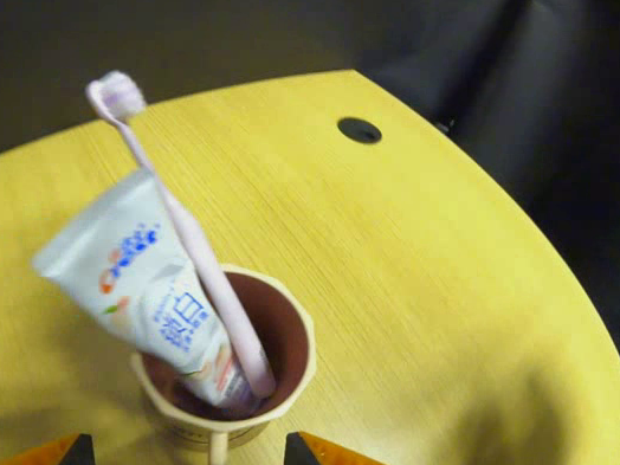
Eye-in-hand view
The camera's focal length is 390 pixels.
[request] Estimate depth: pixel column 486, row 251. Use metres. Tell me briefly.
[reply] Maybe 0.376 meters.
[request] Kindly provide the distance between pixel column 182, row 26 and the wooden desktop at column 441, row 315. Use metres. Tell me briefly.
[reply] Straight line: 0.376 meters.
